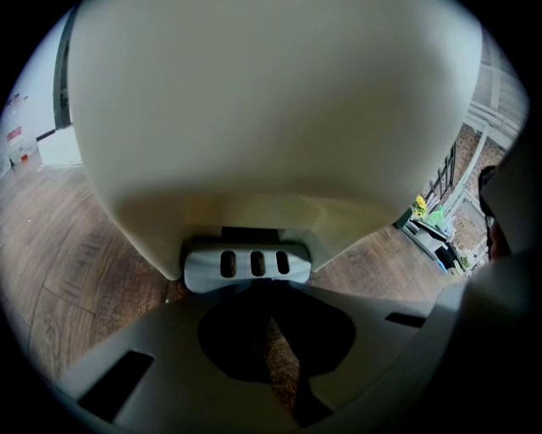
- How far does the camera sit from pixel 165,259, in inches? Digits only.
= 3.3
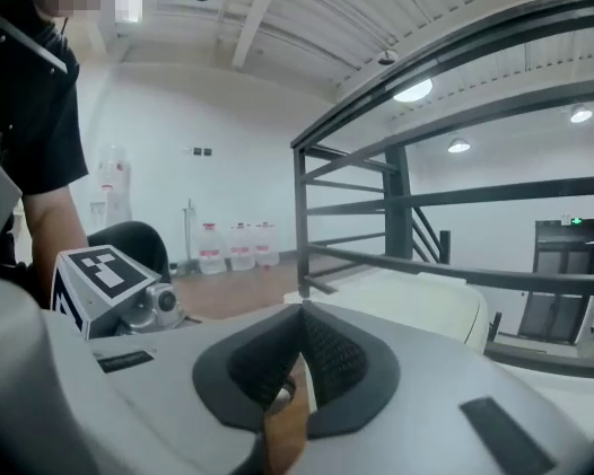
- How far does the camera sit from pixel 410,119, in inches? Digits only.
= 117.9
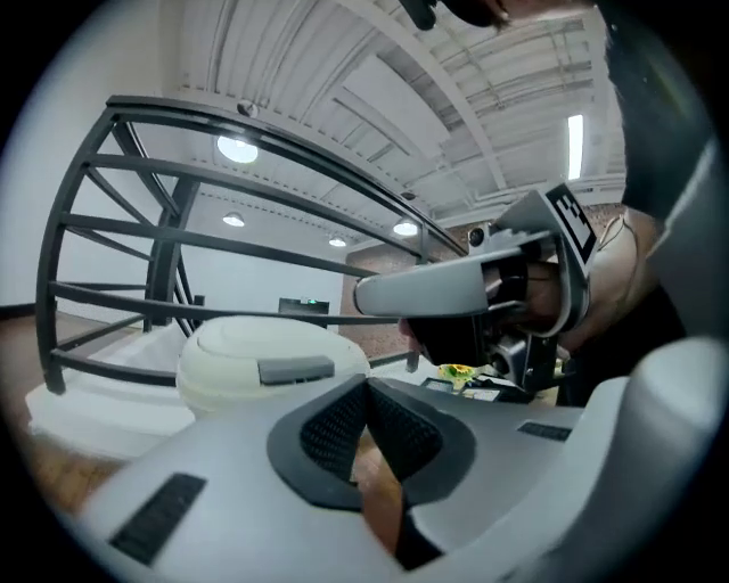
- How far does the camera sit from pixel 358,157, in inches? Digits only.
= 109.9
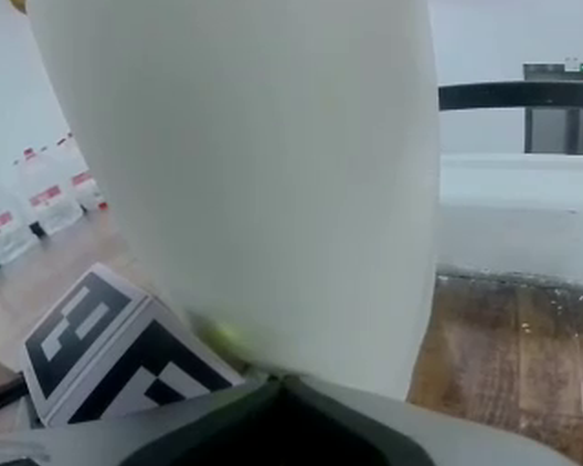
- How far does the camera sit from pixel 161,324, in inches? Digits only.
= 4.2
